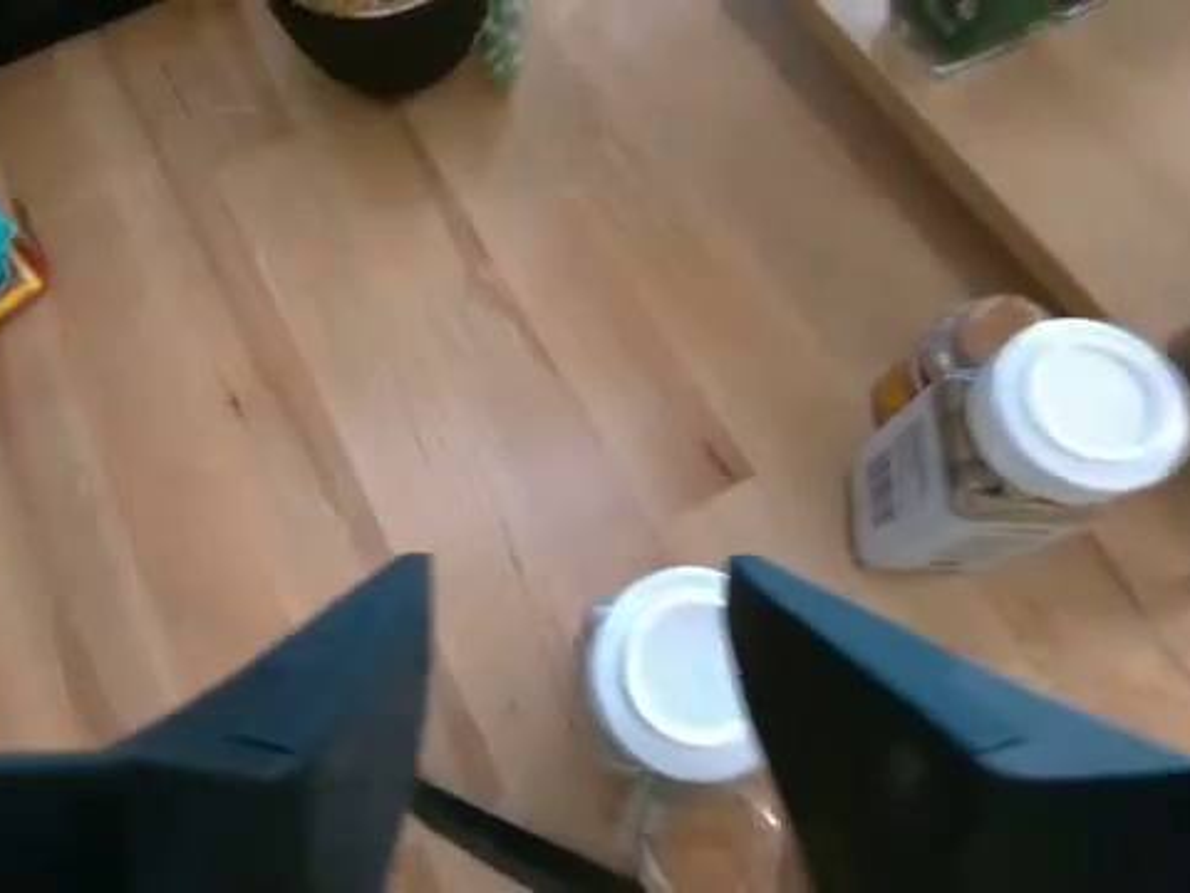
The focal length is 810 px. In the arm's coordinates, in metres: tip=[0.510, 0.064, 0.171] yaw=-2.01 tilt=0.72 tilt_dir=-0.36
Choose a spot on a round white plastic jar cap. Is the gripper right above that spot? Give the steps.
Round white plastic jar cap: pixel (1079, 400)
Spot straight below the gripper: (579, 647)
Gap right in the picture ≈ 0.119 m
Gap up in the picture ≈ 0.055 m
Picture right, in the arm's axes = (cos(yaw), sin(yaw)) = (cos(-2.01), sin(-2.01)) = (-0.425, -0.905)
Picture up, in the arm's axes = (-sin(yaw), cos(yaw)) = (0.905, -0.425)
Move = gap right × picture right + gap up × picture up = 0.119 × (-0.425, -0.905) + 0.055 × (0.905, -0.425) = (-0.001, -0.131) m
Target = tip + move = (0.510, 0.064) + (-0.001, -0.131) = (0.509, -0.067) m
Distance to move = √((-0.001)² + (-0.131)²) = 0.131 m
Lined up (within 0.02 m)? 0.131 ≥ 0.02, so no
